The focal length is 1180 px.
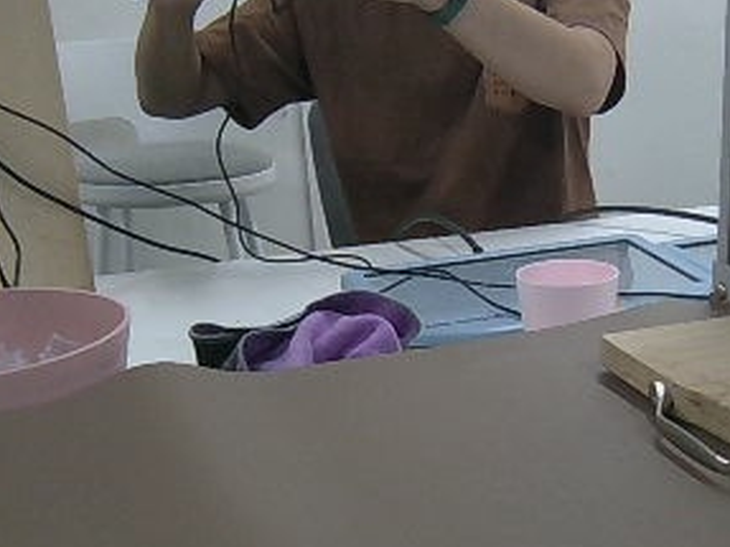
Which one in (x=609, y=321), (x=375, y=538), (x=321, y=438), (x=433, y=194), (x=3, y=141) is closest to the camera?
(x=375, y=538)

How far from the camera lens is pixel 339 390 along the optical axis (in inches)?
23.19

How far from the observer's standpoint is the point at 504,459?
489mm

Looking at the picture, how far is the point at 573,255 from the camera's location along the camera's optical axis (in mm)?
1115

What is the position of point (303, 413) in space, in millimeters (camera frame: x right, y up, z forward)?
(-28, -66, 561)

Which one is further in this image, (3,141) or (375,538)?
(3,141)

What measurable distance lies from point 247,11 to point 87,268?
20.20 inches

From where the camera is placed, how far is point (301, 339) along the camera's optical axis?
0.742m

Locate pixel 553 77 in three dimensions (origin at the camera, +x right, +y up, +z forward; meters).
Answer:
(0.215, 0.223, 1.365)

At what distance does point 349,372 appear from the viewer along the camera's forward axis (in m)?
0.614

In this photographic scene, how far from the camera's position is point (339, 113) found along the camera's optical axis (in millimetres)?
1602

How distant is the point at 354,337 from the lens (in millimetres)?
744

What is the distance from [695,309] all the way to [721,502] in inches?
9.35

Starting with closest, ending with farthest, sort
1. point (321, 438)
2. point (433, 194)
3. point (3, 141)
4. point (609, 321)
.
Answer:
point (321, 438) < point (609, 321) < point (3, 141) < point (433, 194)

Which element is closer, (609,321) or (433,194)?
(609,321)

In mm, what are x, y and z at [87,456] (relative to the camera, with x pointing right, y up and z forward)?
(-119, -80, 528)

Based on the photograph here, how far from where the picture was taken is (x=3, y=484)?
50.5cm

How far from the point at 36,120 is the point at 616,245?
21.55 inches

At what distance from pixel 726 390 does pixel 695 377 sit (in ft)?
0.066

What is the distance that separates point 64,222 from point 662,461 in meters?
0.819

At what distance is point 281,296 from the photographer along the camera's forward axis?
1.143 meters

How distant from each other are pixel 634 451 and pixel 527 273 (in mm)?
401
